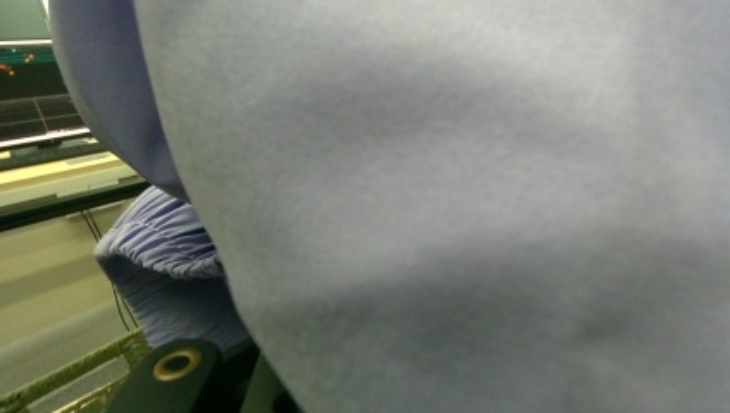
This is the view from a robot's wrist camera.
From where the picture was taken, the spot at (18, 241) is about 115 cm away.
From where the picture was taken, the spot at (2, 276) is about 115 cm away.
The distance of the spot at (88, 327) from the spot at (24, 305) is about 20 cm.
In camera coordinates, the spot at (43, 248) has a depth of 120 cm.
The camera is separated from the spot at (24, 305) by 122 cm.
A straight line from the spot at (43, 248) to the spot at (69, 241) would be 7 cm long.
